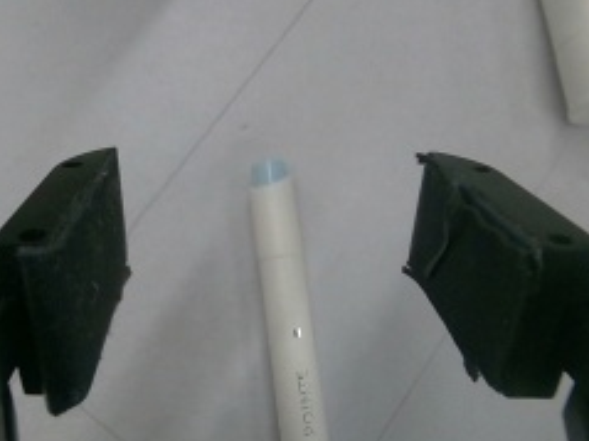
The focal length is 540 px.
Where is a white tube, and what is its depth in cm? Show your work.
Pixel: (274, 220)
Endpoints: (271, 352), (313, 347)
Span in pixels = √((313 - 271)² + (352 - 347)²) = 42 px
Real span ≈ 1.1 cm
Distance from the camera = focal length × real span / span in pixels = 540 × 1.1 / 42 = 14.1 cm
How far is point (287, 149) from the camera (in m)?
0.162
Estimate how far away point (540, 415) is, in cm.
14.9
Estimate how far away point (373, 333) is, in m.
0.152
